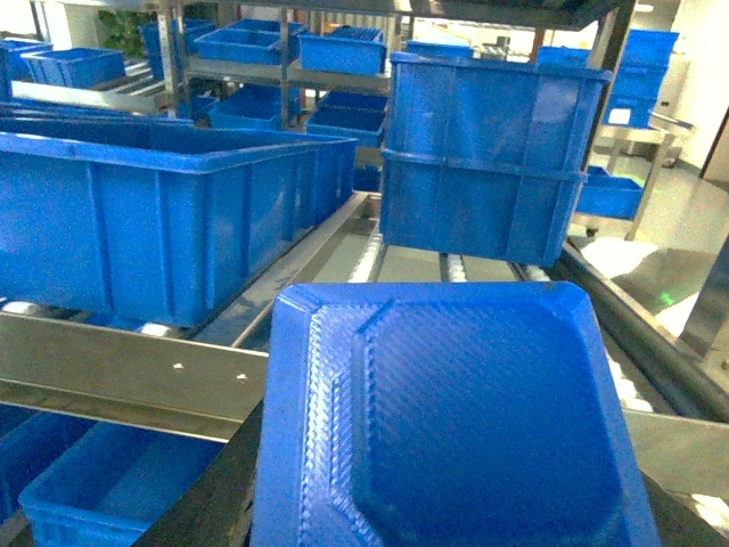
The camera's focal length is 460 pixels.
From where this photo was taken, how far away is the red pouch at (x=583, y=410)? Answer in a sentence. I can't tell, because I don't see any red pouch.
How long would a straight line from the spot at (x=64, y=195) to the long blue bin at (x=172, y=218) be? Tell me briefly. Estimated: 10 cm.
